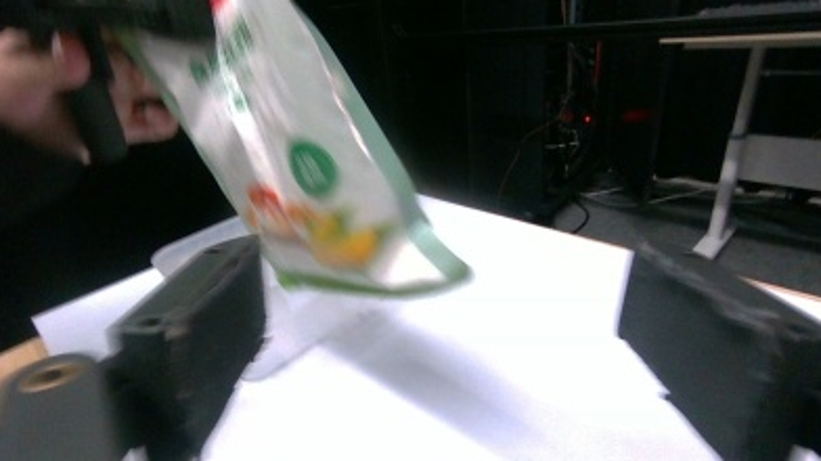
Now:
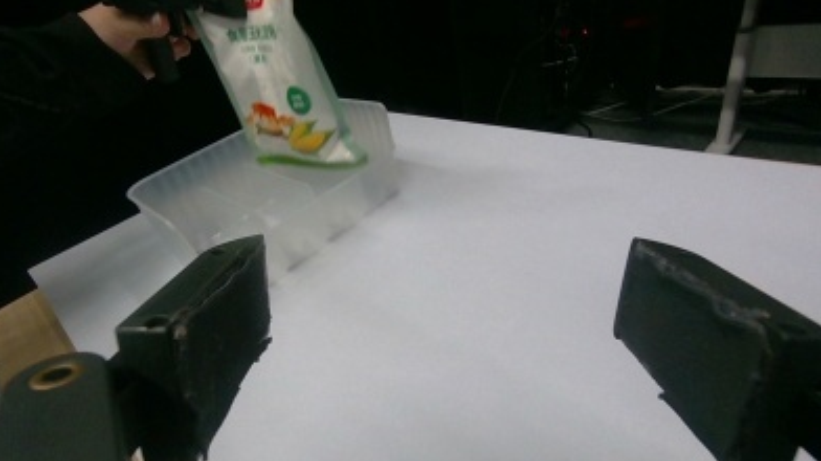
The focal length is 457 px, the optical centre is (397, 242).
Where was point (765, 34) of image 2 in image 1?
[756, 143]
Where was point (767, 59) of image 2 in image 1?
[757, 166]
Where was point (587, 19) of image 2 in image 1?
[590, 108]
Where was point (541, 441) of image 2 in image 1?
out of view
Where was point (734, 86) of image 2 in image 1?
[725, 187]
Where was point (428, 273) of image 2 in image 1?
[443, 371]
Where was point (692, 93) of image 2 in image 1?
[686, 186]
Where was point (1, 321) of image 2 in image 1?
out of view
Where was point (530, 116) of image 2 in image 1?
[532, 193]
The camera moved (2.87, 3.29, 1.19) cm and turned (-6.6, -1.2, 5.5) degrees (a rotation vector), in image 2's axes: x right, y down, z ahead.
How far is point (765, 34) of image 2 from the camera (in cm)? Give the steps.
Same point in image 1: (756, 143)
Lens distortion: small
Corrected for the turn = (756, 143) rotated by (6.6, 1.2, -5.5) degrees = (771, 47)
Shift in y = 47 - 34 = 13 px
Pixels from centre = 47 - 242 = -195 px
Depth = (focal length * move down - pixels from centre * move ahead) / shift = (457 * 3.29 - (-195) * 1.19) / 13 = (1503.53 - (-232.05)) / 13 = 1735.58 / 13 = 133.5 cm
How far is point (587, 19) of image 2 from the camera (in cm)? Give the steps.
Same point in image 1: (590, 108)
Lens distortion: small
Corrected for the turn = (590, 108) rotated by (6.6, 1.2, -5.5) degrees = (593, 27)
Shift in y = 27 - 19 = 8 px, too small to triangulate
Estimated depth ~ 187.8 cm
